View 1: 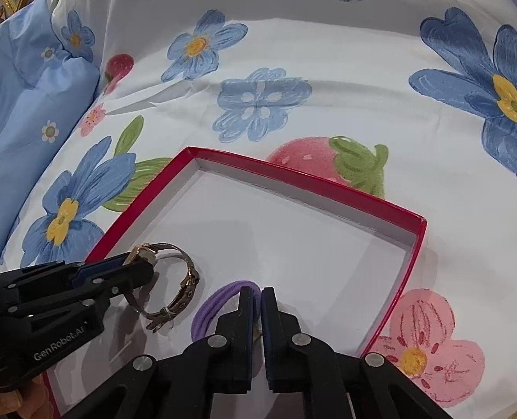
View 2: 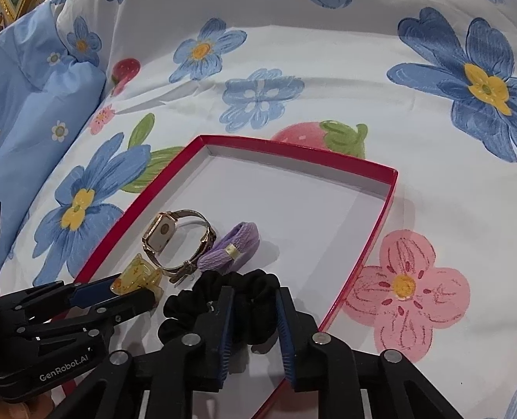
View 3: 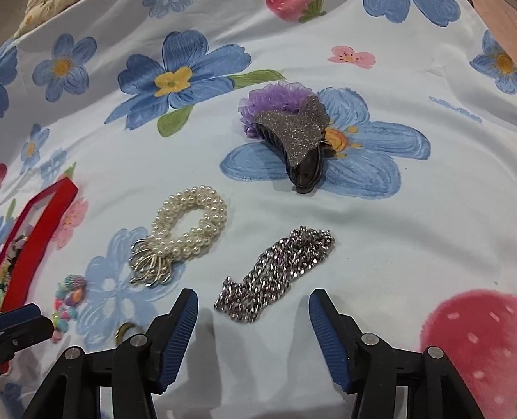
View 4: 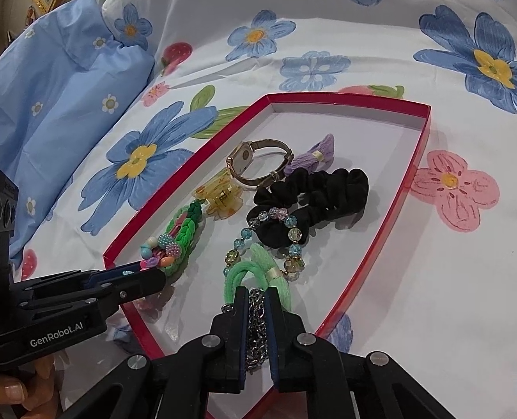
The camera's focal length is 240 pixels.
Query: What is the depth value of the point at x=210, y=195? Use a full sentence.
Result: The distance from the camera to the point at x=210, y=195 is 20.5 cm.
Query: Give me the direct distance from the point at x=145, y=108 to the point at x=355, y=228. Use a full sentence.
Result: From the point at x=145, y=108 to the point at x=355, y=228 it is 51.0 cm.
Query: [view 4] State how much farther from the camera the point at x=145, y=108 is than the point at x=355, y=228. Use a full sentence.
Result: Along the optical axis, the point at x=145, y=108 is offset behind the point at x=355, y=228 by 31.5 cm.
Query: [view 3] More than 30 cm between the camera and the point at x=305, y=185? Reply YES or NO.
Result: NO
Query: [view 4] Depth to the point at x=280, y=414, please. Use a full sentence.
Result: The distance from the camera to the point at x=280, y=414 is 9.1 cm.
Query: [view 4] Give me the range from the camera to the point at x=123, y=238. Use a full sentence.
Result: From the lens, the point at x=123, y=238 is about 22.3 cm away.
